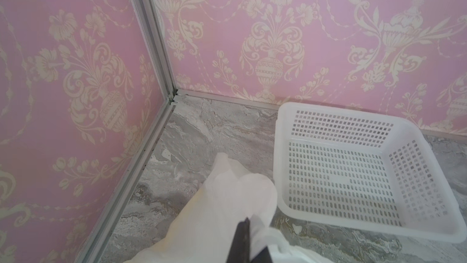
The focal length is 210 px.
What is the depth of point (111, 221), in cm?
44.5
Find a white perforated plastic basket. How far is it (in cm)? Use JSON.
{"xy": [359, 175], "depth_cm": 53.3}
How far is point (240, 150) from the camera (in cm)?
56.0
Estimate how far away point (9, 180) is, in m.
0.29
